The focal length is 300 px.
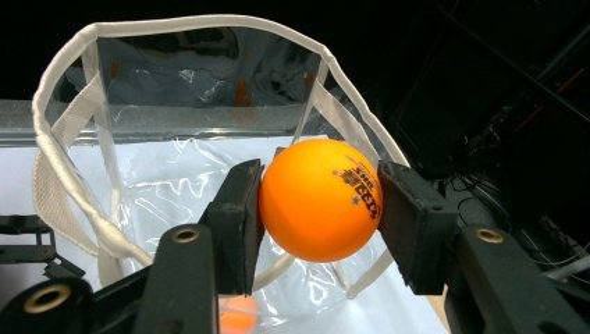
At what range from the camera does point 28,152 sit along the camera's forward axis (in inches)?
14.11

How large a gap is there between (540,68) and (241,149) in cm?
173.5

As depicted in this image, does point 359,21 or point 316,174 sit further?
point 359,21

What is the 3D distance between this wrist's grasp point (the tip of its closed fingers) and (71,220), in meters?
0.157

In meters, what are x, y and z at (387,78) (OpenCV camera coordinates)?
(0.425, -0.403, 1.366)

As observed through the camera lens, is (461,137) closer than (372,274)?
No

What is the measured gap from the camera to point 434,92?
4.477ft

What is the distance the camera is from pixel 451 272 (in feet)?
0.238

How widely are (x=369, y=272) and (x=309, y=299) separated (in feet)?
0.315

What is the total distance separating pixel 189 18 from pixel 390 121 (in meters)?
1.399

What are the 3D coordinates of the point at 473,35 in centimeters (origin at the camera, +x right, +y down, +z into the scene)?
(60.8, -44.6, 101.1)

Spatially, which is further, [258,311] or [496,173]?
[496,173]

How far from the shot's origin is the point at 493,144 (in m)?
1.693

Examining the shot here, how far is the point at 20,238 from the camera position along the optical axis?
23.0 cm

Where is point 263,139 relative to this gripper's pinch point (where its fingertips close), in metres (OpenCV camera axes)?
(-0.058, -0.054, 0.386)

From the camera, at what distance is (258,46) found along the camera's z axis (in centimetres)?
32.0

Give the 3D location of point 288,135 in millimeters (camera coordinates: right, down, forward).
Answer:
(-8, -54, 512)

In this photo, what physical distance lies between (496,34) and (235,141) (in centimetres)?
116.8

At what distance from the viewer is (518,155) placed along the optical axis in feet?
5.310

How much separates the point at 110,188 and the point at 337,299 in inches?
11.89

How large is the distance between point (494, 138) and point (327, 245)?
6.356 ft

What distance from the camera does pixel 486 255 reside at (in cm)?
6.2

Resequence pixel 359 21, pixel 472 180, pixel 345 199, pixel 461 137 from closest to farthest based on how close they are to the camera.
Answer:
pixel 345 199, pixel 359 21, pixel 461 137, pixel 472 180

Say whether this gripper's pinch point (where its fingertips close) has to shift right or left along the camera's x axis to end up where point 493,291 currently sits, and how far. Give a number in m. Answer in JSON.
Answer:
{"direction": "right", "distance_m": 0.027}

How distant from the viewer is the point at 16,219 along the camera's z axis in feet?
0.688

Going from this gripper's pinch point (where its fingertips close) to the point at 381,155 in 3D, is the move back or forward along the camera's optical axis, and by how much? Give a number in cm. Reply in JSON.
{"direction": "forward", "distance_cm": 17.2}

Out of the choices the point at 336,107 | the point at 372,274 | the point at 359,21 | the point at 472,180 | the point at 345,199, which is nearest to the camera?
the point at 345,199
